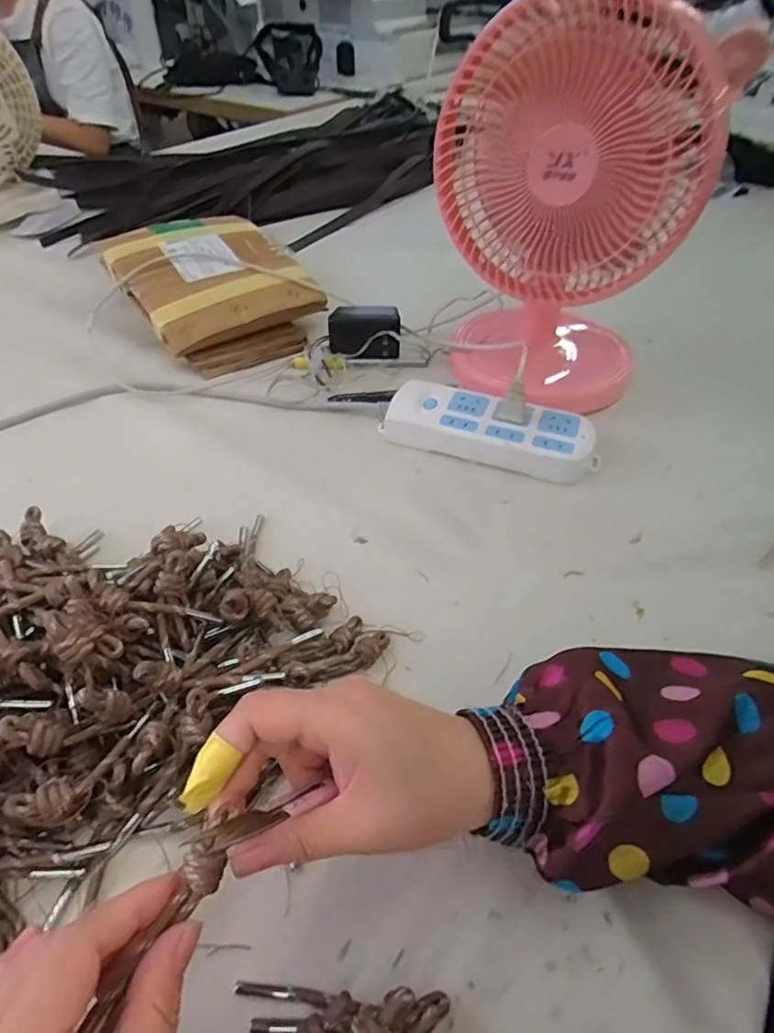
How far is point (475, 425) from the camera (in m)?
0.493
